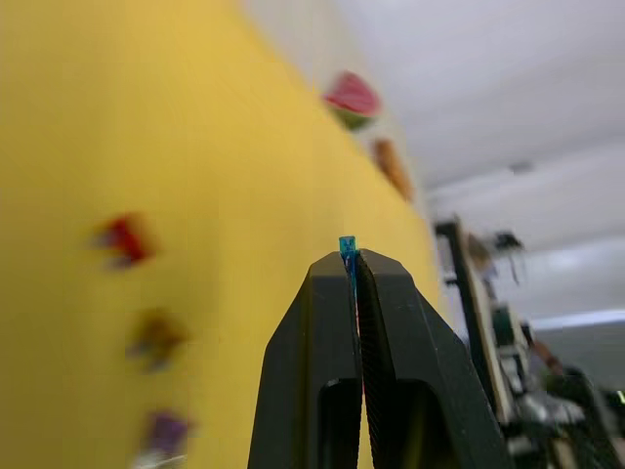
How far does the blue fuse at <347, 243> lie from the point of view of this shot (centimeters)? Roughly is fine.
It's roughly 10 centimeters from the lens.
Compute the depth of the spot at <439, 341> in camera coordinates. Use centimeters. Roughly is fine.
6 centimeters or so.
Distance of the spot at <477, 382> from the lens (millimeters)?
Estimated at 61 millimeters.
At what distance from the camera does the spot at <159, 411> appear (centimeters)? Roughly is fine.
The camera is 14 centimeters from the spot at <159, 411>.
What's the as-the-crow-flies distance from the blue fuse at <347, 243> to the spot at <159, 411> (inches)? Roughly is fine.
Straight line: 4 inches.
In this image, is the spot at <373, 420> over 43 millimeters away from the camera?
yes
